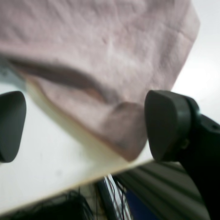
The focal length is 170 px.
> What distance separates the spot at (7,193) from the camera? (Unit: m) Leave out the unit.
0.102
> From where this photo was taken, how far away is the spot at (27,174)? (Unit: m) Leave out the unit.
0.106
> Tell me the distance from the viewpoint to the spot at (65,167). (Unit: m) Leave out the unit.
0.113
> How far from the camera would you say the spot at (33,169) is? (Unit: m) Leave out the unit.
0.108
> Range to the spot at (71,141)? (Unit: m) Leave out the unit.
0.116
